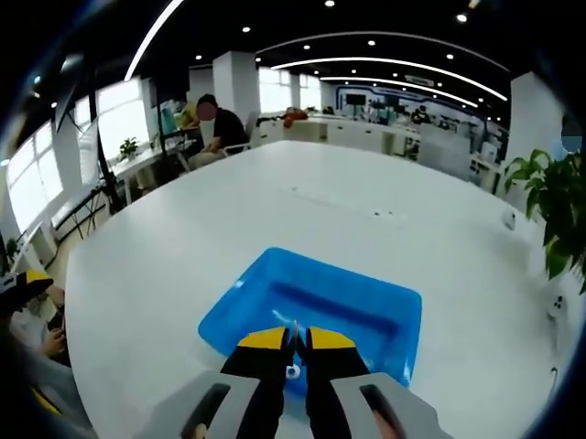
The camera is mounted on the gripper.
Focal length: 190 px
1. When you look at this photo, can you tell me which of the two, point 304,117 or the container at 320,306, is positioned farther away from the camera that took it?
Point 304,117
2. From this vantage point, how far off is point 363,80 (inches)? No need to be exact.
Approximately 172 in
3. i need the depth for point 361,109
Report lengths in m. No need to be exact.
Approximately 4.25 m
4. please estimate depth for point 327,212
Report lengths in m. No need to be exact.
Approximately 0.37 m
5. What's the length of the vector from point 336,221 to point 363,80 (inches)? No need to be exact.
Approximately 259 in
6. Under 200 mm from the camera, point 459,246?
No
